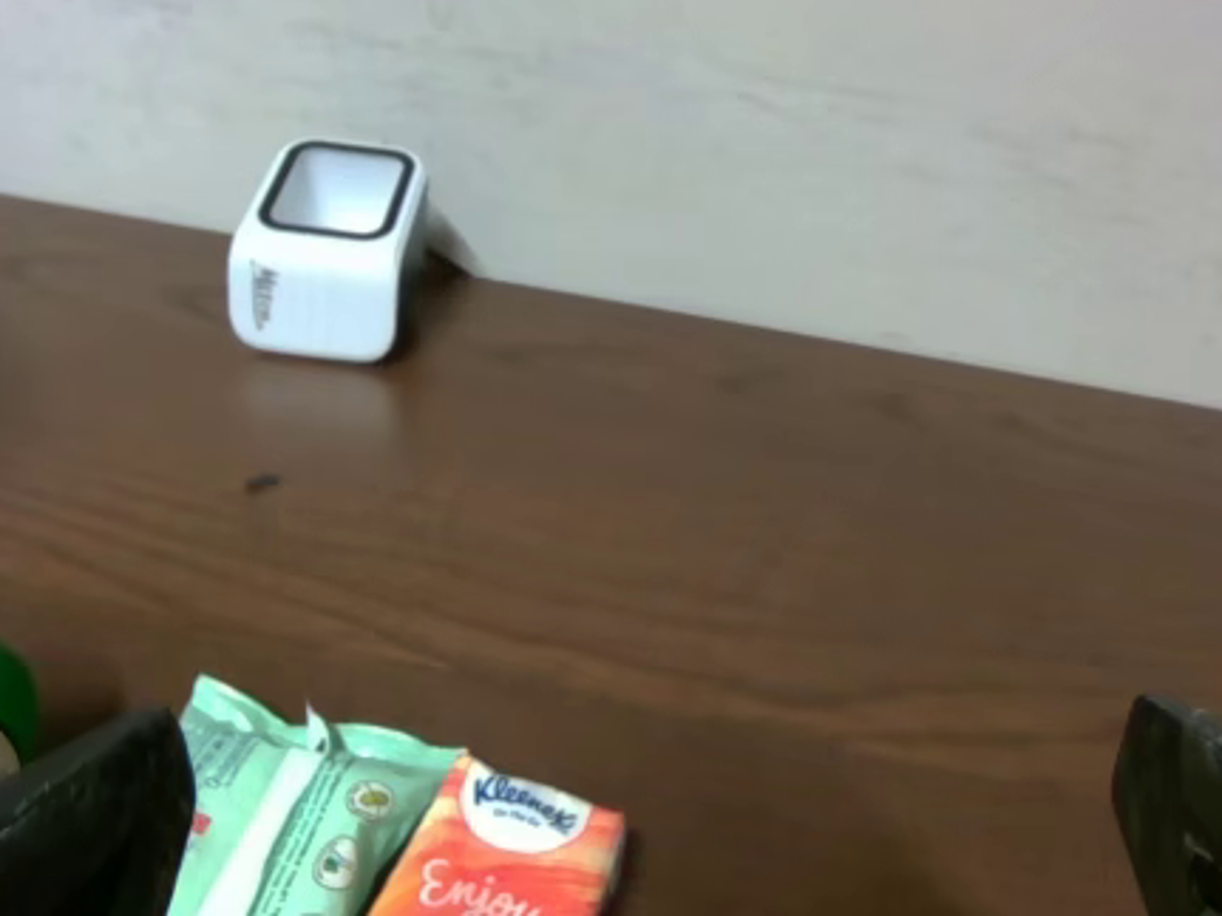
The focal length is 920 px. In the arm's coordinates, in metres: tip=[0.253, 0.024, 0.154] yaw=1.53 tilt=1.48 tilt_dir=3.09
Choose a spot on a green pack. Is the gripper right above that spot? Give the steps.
Green pack: at (316, 789)
Where the gripper would land: below the picture
Gap right in the picture ≈ -0.072 m
Gap up in the picture ≈ 0.098 m
Picture right, in the arm's axes = (cos(yaw), sin(yaw)) = (cos(1.53), sin(1.53)) = (0.041, 0.999)
Picture up, in the arm's axes = (-sin(yaw), cos(yaw)) = (-0.999, 0.041)
Move = gap right * picture right + gap up * picture up = -0.072 * (0.041, 0.999) + 0.098 * (-0.999, 0.041) = (-0.101, -0.068) m
Goal = tip + move = (0.253, 0.024) + (-0.101, -0.068) = (0.152, -0.044) m
Distance to move = sqrt((-0.101)^2 + (-0.068)^2) = 0.122 m
Lined up (within 0.02 m)? 0.122 >= 0.02, so no
